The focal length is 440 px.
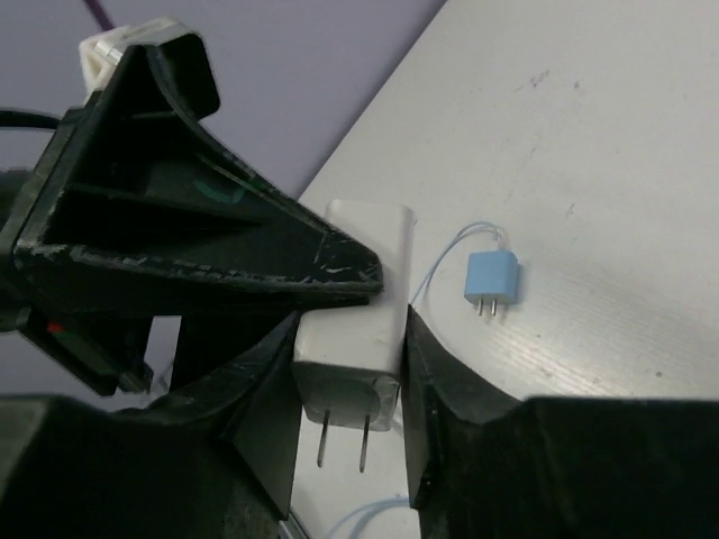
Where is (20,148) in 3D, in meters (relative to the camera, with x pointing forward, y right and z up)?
(0.451, -0.359, 0.122)

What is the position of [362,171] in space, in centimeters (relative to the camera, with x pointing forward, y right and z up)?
(61.0, -0.9, 13.2)

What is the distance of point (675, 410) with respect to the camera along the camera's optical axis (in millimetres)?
33

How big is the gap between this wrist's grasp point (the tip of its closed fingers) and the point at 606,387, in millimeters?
261

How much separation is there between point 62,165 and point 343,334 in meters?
0.083

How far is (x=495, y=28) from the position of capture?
590mm

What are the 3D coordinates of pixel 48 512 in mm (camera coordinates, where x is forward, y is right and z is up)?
(35, -26, -20)

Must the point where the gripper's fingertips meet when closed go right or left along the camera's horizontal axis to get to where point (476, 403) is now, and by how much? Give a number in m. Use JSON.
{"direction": "right", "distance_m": 0.024}

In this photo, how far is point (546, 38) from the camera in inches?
20.69

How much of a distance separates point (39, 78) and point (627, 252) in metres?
0.570

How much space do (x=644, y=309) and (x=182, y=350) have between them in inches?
12.82

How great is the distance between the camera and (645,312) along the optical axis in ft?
1.088

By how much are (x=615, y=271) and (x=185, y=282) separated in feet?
1.159

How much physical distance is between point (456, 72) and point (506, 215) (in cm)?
25.9

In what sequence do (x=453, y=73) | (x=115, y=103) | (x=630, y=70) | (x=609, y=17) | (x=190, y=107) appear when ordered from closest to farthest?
(x=115, y=103), (x=190, y=107), (x=630, y=70), (x=609, y=17), (x=453, y=73)

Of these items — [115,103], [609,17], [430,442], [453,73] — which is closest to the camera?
[430,442]

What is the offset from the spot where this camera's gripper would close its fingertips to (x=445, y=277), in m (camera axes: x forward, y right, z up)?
(0.300, 0.083, 0.008)

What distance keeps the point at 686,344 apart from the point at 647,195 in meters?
0.132

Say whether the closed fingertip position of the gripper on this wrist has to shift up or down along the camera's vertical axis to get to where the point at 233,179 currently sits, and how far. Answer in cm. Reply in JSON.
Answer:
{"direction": "up", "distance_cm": 4.5}

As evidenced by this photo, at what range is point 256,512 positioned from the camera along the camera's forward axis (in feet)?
0.276

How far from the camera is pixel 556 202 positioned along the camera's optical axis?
41.7cm

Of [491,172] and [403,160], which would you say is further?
[403,160]

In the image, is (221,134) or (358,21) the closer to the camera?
(221,134)

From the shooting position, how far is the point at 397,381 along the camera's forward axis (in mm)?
114

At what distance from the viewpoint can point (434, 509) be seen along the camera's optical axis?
69mm

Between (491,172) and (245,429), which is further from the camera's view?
(491,172)

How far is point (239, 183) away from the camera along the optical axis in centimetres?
13.1
